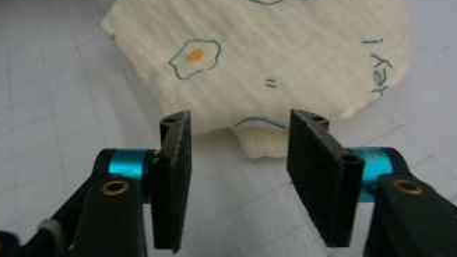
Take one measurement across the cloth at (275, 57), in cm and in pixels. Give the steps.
True size ≈ 14.1 cm
Endpoints: (129, 57), (408, 57)
Size in pixels = 408 − 129 = 279 px
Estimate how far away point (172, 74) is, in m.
0.138
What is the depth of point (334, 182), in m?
0.068
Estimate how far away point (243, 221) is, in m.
0.133
